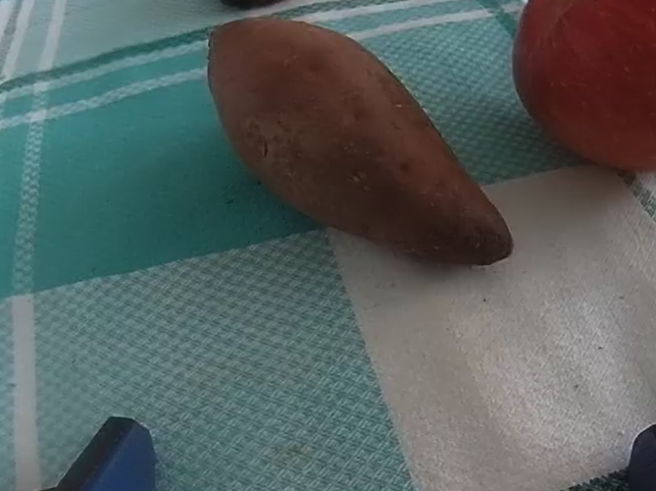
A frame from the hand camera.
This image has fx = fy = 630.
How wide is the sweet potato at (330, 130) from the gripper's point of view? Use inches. 1.4
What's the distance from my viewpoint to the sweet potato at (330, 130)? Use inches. 5.0
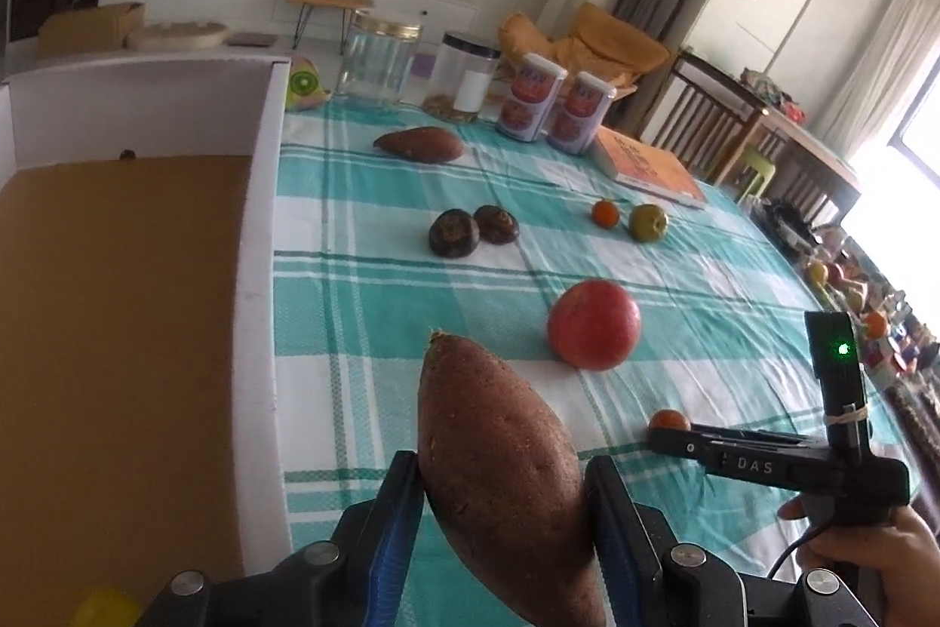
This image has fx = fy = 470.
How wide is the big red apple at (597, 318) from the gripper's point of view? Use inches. 2.5
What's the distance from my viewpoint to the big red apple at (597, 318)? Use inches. 12.4
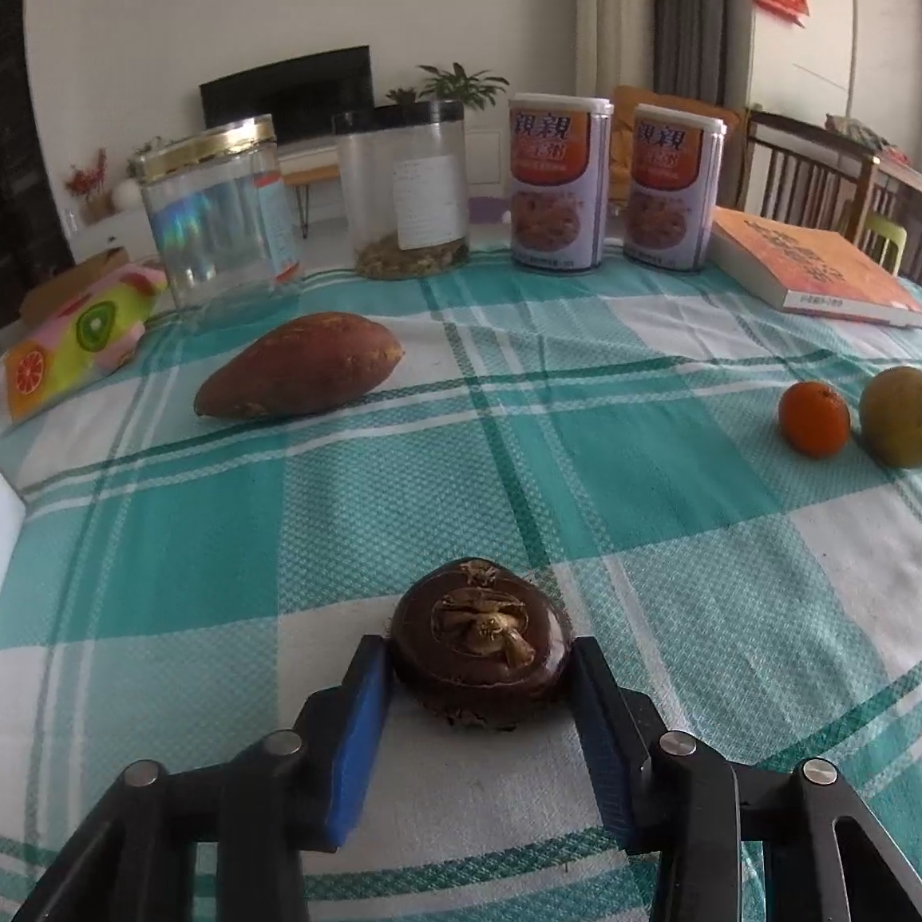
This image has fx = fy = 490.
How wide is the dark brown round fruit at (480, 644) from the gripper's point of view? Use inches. 1.7
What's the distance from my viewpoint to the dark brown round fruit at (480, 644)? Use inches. 4.2
